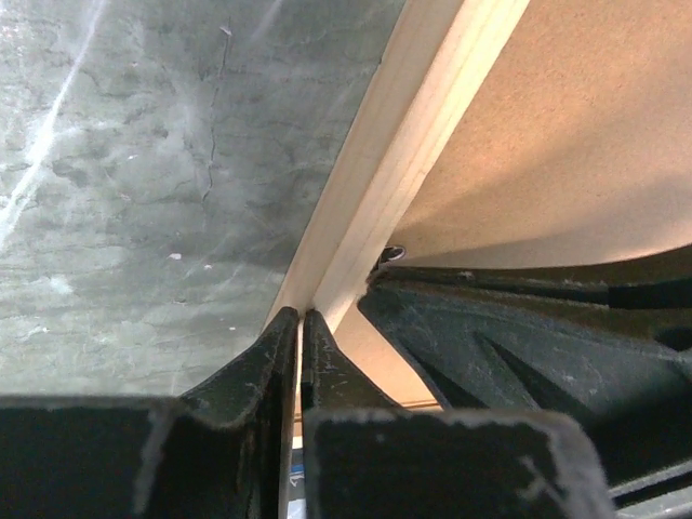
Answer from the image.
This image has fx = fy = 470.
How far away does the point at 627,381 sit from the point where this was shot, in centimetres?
About 12.0 cm from the camera.
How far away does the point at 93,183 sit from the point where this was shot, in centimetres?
About 11.3 cm from the camera.
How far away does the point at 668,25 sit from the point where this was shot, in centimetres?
About 12.4 cm from the camera.
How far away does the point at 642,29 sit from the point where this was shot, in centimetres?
About 12.2 cm from the camera.
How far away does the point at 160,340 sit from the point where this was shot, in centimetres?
About 16.6 cm from the camera.
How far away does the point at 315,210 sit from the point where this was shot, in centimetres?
About 14.4 cm from the camera.
